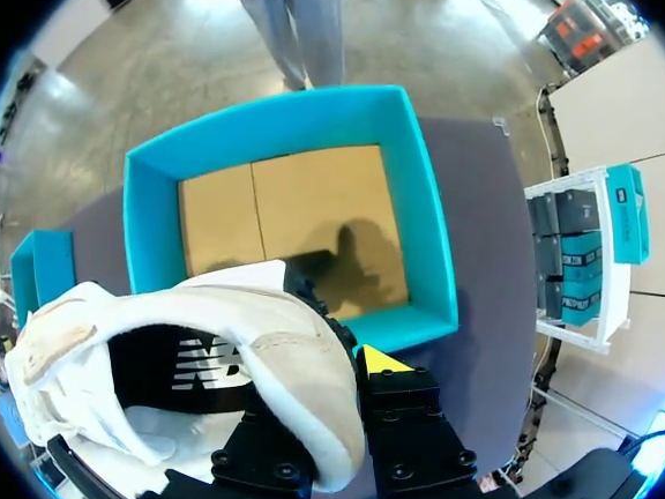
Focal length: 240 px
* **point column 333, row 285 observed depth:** 36.6 centimetres.
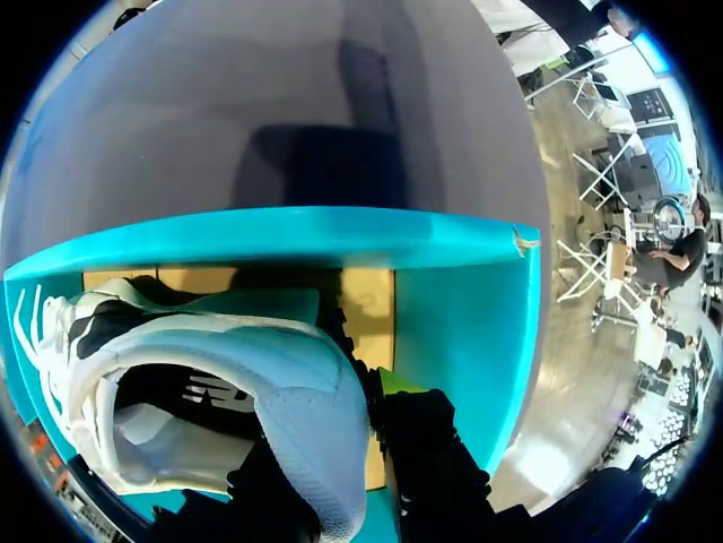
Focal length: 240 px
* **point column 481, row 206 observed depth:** 21.5 centimetres.
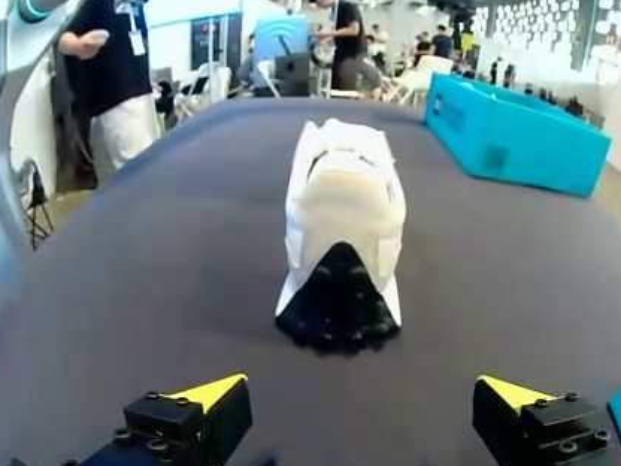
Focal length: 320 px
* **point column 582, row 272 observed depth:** 27.0 centimetres.
